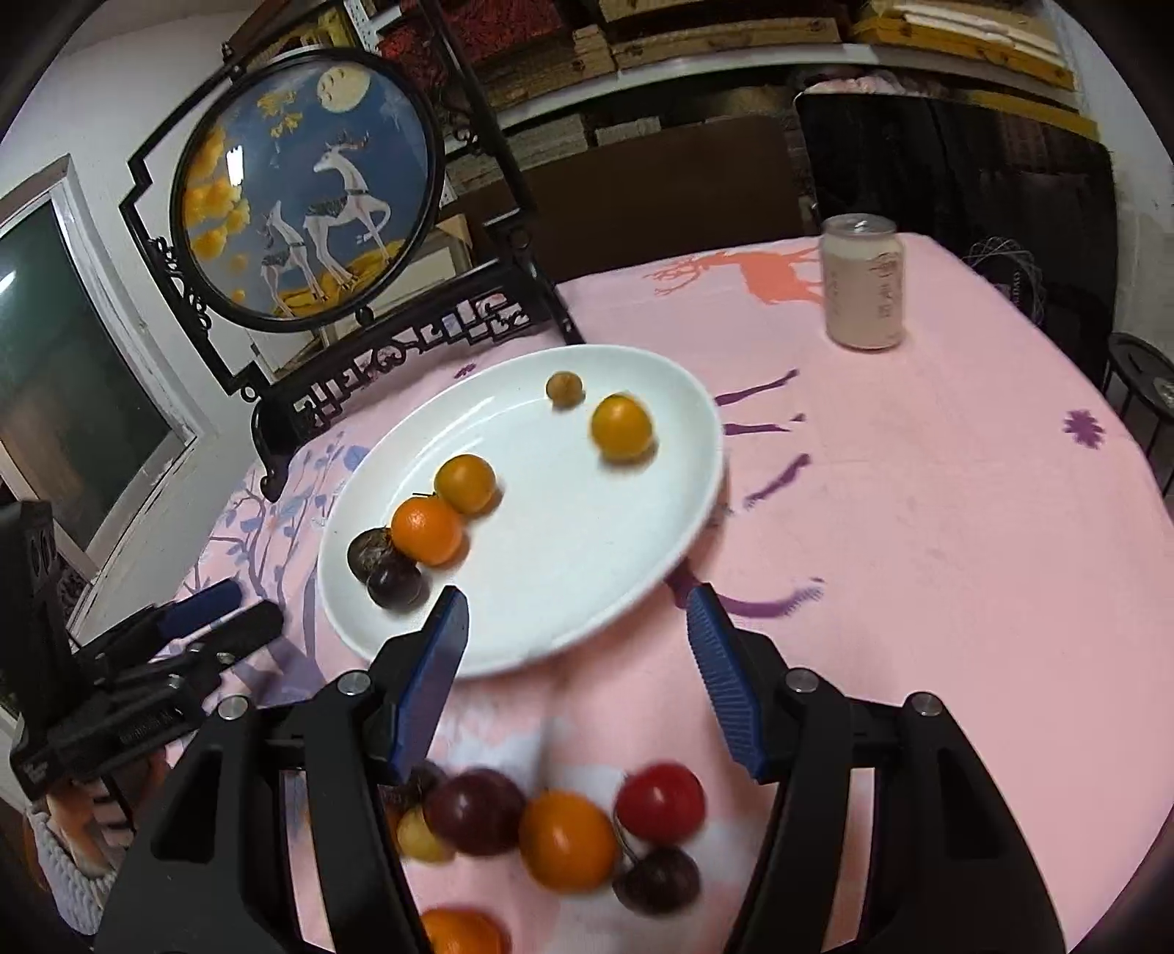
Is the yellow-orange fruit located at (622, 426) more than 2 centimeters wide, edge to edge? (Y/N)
Y
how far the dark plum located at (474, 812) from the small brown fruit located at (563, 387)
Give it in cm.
26.2 centimeters
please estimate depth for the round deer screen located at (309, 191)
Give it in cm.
31.2 centimeters
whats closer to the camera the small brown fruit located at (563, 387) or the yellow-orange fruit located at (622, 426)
the yellow-orange fruit
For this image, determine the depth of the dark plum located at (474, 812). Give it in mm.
124 millimeters
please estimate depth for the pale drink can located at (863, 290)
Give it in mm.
240 millimeters
